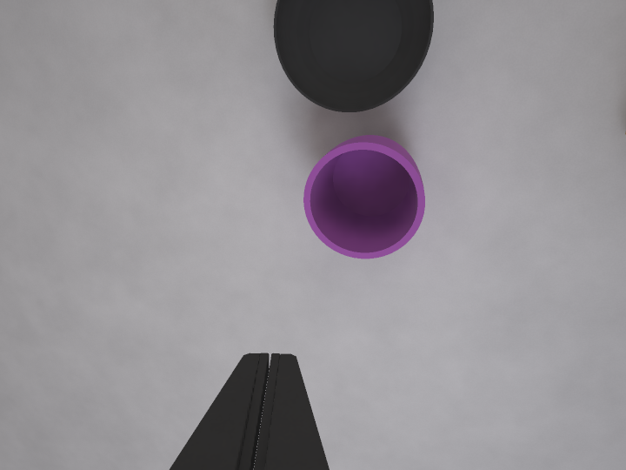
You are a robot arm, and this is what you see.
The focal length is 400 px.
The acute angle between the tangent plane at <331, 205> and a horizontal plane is 84°.
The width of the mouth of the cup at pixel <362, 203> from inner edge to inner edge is 5 centimetres.
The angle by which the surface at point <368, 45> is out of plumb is 90°.
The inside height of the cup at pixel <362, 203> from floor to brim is 5 centimetres.
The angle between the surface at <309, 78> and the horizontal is 50°.
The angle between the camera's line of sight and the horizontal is 65°.
